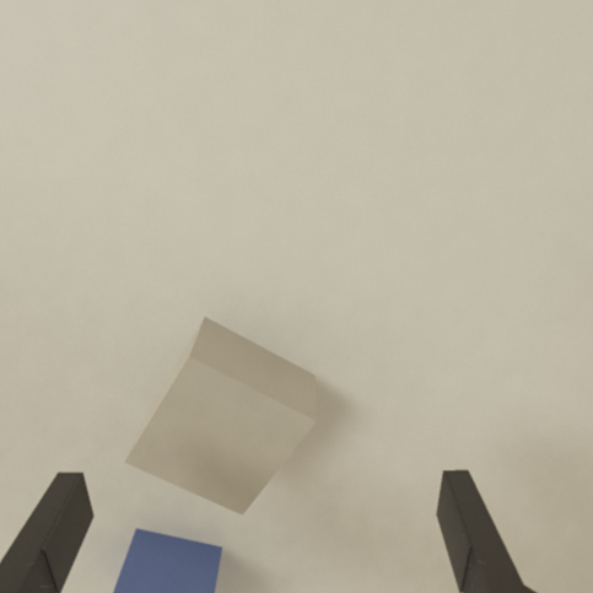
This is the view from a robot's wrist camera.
Checking: how far is the spot at (497, 458) from my camera right now, in cm? Answer: About 22.3 centimetres
Checking: how far is the block near (225, 419) from my camera right now, in cm? Answer: About 18.1 centimetres
Checking: how far is the spot at (267, 43) from my camera right now, in cm? Answer: About 15.9 centimetres
Checking: how far is the spot at (416, 497) from my camera right now, in cm? Answer: About 23.3 centimetres
Checking: how far is the spot at (419, 232) from my camera right now, in cm? Answer: About 18.2 centimetres
Checking: how far is the spot at (205, 233) from my camera right now, in cm? Answer: About 18.4 centimetres
